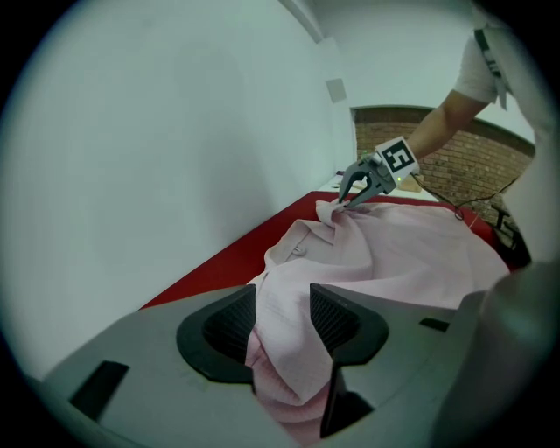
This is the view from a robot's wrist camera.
Can you tell how far the spot at pixel (208,235) is from the camera? Use millimeters. Answer: 273 mm.
Can you tell how far the spot at pixel (293,117) is from the camera? Use millimeters. Answer: 492 mm.
Can you tell how far the spot at pixel (341,118) is from the camera? Use millimeters. Answer: 998 mm.
Can you tell how far the spot at pixel (339,306) is from the camera? Use millimeters. Answer: 61 mm.
Can you tell how far the spot at pixel (281,262) is from the camera? Use millimeters. Answer: 223 mm.
Can you tell how far the spot at pixel (265,209) is from the camera? Use millimeters. Answer: 421 mm.
how about the spot at pixel (206,302), is it farther than 40 mm from the camera
(yes/no) Answer: Yes.
